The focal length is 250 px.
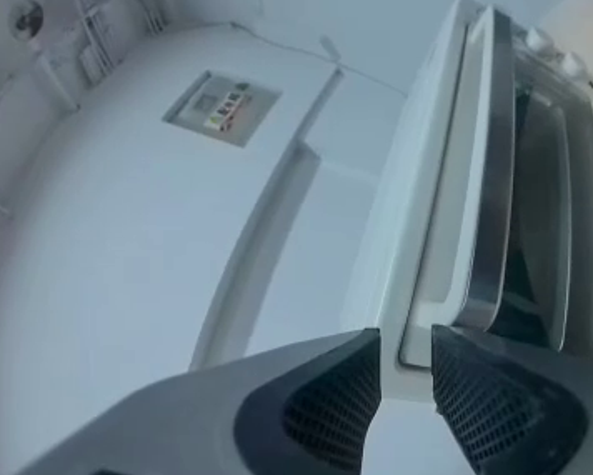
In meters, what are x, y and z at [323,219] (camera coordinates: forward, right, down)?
(1.310, 0.138, -0.093)

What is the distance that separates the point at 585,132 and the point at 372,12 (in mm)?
1433

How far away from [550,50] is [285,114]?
1.338 meters

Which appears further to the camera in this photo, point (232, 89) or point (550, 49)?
point (232, 89)

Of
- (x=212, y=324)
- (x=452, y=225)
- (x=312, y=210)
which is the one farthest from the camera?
(x=312, y=210)

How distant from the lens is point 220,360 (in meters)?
1.149

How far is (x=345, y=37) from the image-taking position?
1.255 meters

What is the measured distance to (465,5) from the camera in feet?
0.572

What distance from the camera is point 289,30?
139.7 centimetres

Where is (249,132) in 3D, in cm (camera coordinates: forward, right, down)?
(133.8, -27.6, -54.7)

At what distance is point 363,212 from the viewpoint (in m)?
1.308

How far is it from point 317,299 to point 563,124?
44.83 inches

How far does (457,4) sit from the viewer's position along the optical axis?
0.178 meters

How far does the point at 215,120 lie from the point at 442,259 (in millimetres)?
1504

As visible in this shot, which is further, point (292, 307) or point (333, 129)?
point (333, 129)

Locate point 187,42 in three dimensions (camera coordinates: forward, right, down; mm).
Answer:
(1596, -906, -1342)

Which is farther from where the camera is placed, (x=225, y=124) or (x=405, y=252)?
(x=225, y=124)

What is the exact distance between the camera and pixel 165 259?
1157 millimetres

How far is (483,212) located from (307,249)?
1.174 meters

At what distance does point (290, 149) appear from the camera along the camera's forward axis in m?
1.332

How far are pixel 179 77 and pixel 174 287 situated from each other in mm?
1270

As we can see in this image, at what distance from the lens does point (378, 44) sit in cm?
118.5

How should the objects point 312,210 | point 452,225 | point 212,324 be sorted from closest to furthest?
point 452,225
point 212,324
point 312,210
